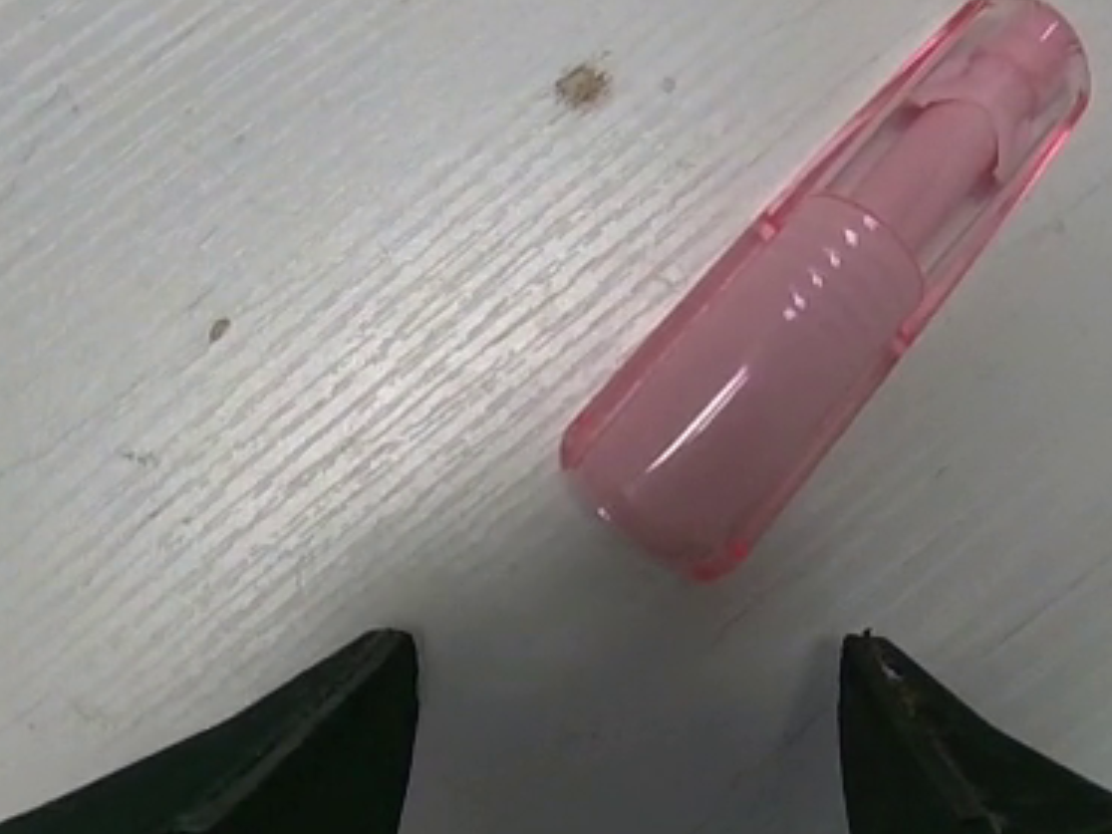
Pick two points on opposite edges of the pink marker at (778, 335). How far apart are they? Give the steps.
Actual span ≈ 8.4 cm
Edges: (625, 532), (1038, 4)
Span in the image = √((1038 − 625)² + (532 − 4)²) = 670 px
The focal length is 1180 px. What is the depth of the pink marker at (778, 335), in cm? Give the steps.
Distance from the camera = focal length × actual span ÷ span in the image = 1180 × 8.4 ÷ 670 = 14.8 cm
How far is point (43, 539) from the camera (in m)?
0.148
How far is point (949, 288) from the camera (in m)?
0.148
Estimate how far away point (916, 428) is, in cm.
15.6
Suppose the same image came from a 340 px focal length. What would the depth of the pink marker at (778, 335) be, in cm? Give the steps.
Distance from the camera = focal length × actual span ÷ span in the image = 340 × 8.4 ÷ 670 = 4.3 cm
